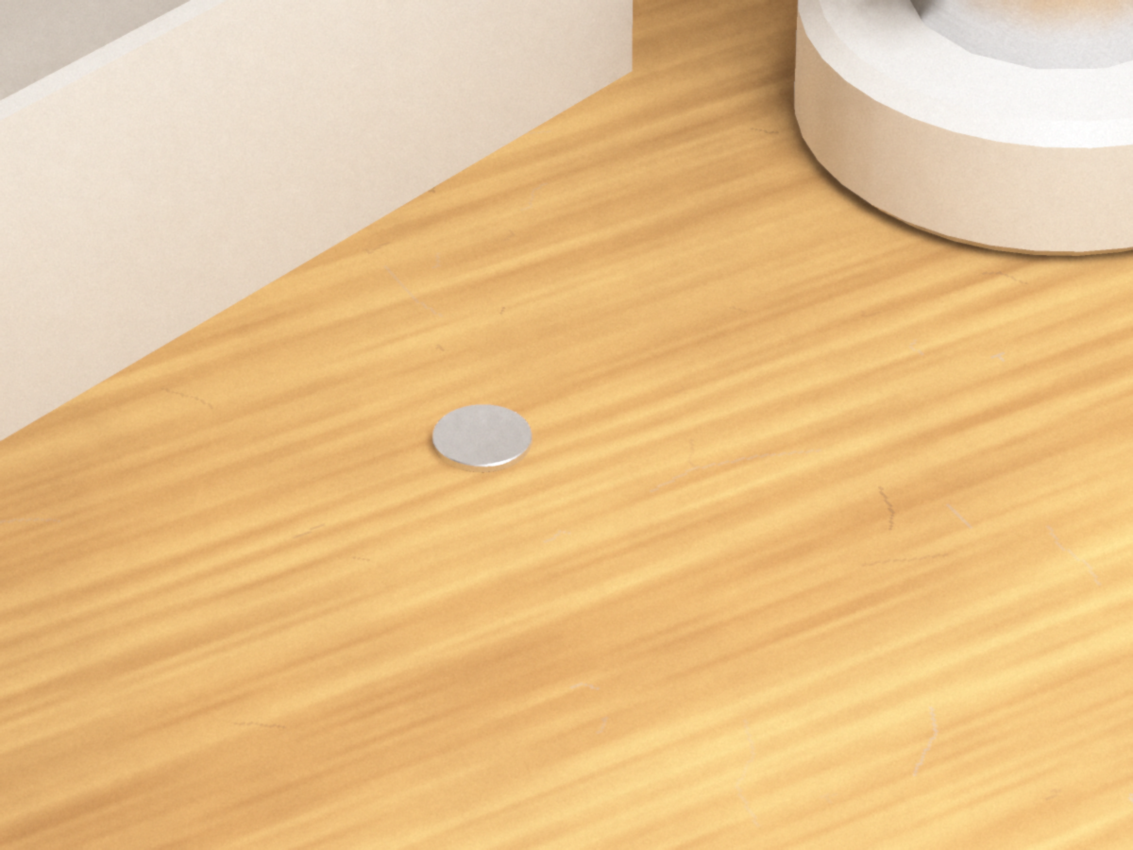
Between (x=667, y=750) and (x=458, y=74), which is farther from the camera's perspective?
(x=458, y=74)

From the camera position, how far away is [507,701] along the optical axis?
2.727 ft

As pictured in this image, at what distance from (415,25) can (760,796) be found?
0.693ft

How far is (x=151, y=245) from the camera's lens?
0.903m

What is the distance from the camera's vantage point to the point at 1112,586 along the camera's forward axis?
0.858 m

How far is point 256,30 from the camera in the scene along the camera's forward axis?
89.9cm

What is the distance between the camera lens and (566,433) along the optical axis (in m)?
0.897

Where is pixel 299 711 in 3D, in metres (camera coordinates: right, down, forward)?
(-0.051, 0.054, 0.829)

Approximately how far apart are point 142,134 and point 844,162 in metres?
0.163

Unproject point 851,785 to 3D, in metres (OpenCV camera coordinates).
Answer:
(0.053, 0.067, 0.813)

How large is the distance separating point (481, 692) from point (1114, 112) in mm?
200

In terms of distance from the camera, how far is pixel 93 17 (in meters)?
1.016

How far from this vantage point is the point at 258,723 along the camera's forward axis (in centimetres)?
82.6

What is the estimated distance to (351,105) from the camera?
0.932 metres

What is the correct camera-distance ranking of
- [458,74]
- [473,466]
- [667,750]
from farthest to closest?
[458,74] > [473,466] > [667,750]

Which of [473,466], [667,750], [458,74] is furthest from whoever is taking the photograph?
[458,74]

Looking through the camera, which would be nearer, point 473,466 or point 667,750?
point 667,750

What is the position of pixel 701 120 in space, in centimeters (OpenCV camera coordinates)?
(3.1, -6.9, 98.7)

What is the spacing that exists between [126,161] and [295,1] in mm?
51

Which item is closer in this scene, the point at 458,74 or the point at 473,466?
the point at 473,466

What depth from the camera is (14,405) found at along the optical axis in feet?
2.931

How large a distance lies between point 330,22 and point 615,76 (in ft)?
0.339

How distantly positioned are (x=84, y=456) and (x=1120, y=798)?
22.5 cm
